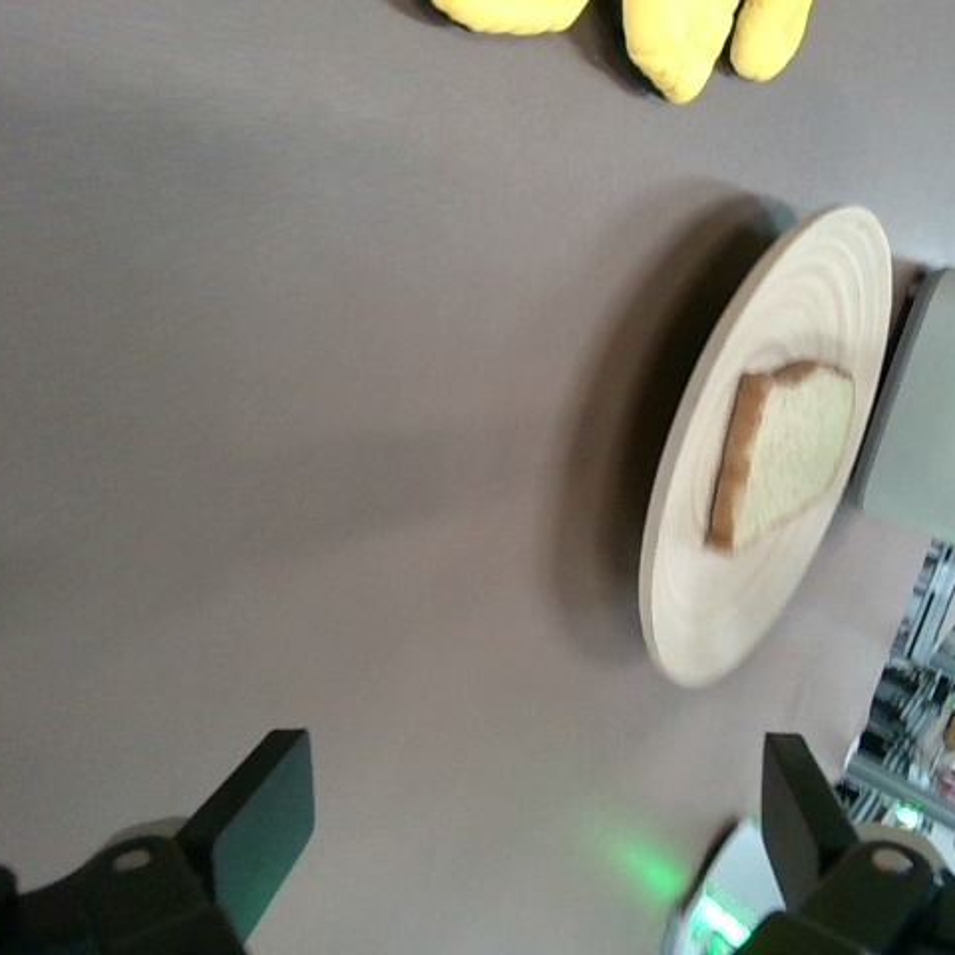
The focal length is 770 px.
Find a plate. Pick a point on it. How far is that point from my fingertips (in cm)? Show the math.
Where the fingertips would meet: at (536, 777), depth ~ 16.4 cm
Plate: at (814, 299), depth ~ 47.0 cm
Ahead = object depth - fingertip depth = 47.0 - 16.4 = 30.6 cm
Right of the fingertips ~ 15.1 cm
Down from the fingertips ~ -17.6 cm
Total distance = sqrt(ahead**2 + right**2 + down**2) = sqrt(30.6**2 + 15.1**2 + (-17.6)**2) = 38.4 cm
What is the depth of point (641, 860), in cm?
64.2
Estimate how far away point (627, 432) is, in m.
0.391
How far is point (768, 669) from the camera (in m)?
0.757
